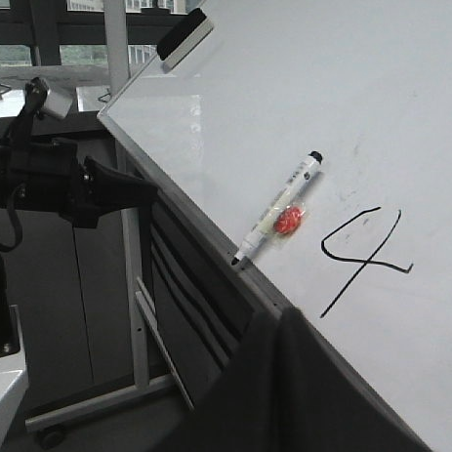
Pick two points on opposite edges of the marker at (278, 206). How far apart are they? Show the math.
Real size: about 13.2 cm
Edge pixels: (235, 264), (319, 153)
Size in pixels = sqrt((319 - 235)^2 + (264 - 153)^2) = 139 px
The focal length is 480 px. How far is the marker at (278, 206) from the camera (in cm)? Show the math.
Depth = focal length * real size / size in pixels = 480 * 13.2 / 139 = 45.6 cm
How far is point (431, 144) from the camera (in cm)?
39.6
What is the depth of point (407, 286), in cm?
33.8
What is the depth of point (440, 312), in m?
0.31
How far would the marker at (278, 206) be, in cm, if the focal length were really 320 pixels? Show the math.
Depth = focal length * real size / size in pixels = 320 * 13.2 / 139 = 30.4 cm
